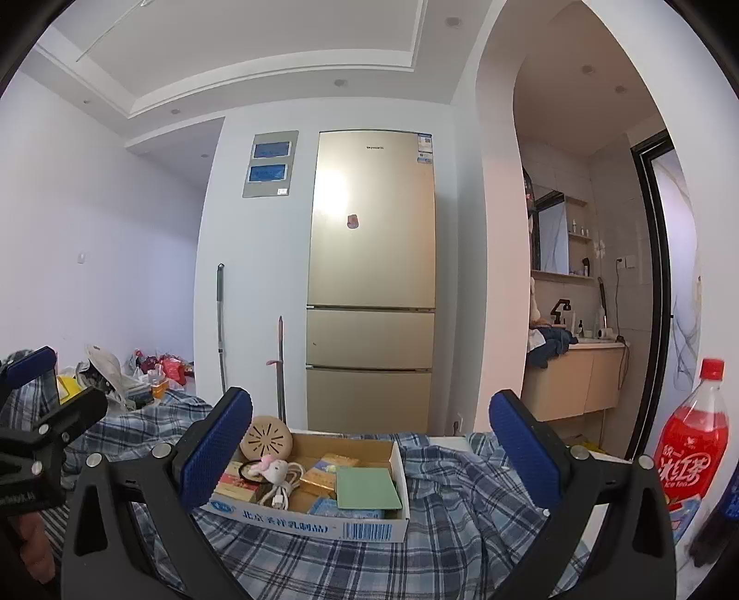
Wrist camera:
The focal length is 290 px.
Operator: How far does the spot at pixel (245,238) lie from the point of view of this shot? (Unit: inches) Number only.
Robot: 64.5
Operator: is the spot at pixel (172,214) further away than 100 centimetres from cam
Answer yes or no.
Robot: yes
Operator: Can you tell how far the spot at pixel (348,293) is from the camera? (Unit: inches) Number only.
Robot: 44.3
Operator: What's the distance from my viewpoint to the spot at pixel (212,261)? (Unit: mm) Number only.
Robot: 1643
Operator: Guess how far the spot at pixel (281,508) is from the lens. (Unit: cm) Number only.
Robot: 25.3
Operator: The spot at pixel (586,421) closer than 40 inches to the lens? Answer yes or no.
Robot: no
